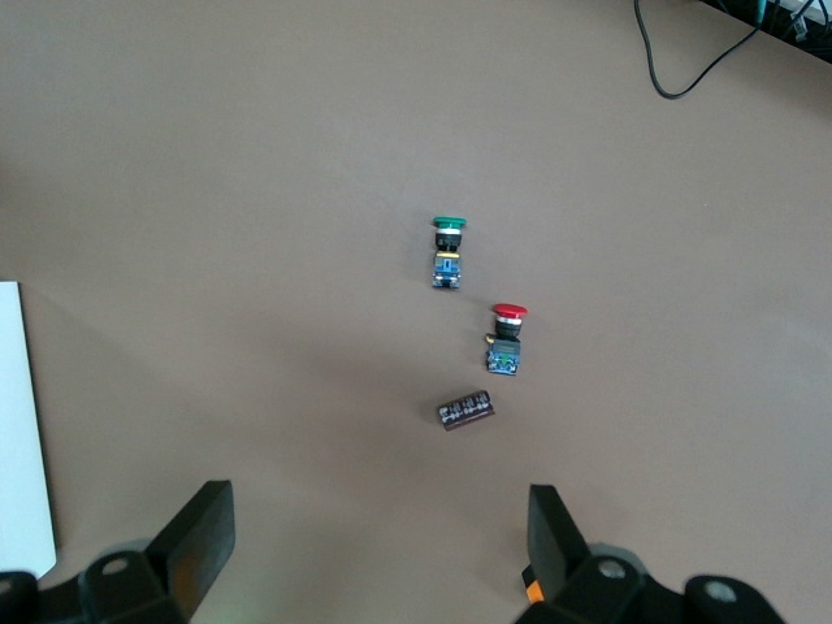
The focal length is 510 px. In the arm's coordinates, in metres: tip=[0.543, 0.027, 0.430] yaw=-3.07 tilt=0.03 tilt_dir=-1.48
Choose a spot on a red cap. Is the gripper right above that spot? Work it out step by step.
Red cap: at (507, 311)
Spot straight below the gripper: (406, 332)
Gap right in the image ≈ 0.114 m
Gap up in the image ≈ 0.027 m
Image right, in the arm's axes = (cos(yaw), sin(yaw)) = (cos(-3.07), sin(-3.07)) = (-0.997, -0.072)
Image up, in the arm's axes = (-sin(yaw), cos(yaw)) = (0.072, -0.997)
Move = gap right × image right + gap up × image up = 0.114 × (-0.997, -0.072) + 0.027 × (0.072, -0.997) = (-0.112, -0.035) m
New position = tip + move = (0.543, 0.027) + (-0.112, -0.035) = (0.431, -0.008) m
Distance to move = √((-0.112)² + (-0.035)²) = 0.117 m
Lined up (within 0.02 m)? 0.117 ≥ 0.02, so no
